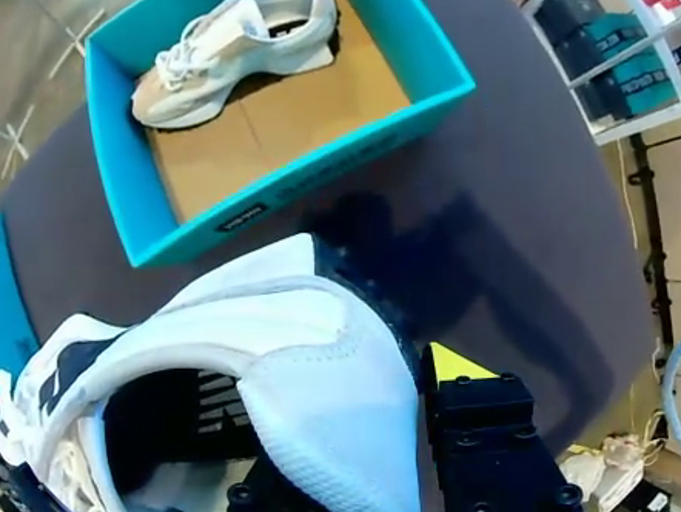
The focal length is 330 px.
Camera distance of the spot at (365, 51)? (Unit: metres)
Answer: roughly 0.395 m
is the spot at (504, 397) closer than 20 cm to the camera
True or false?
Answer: true
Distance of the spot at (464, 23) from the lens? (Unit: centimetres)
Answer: roughly 40.6 cm
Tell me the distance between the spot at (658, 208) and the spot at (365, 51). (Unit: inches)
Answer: roughly 76.3 in
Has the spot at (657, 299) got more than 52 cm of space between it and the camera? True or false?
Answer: true
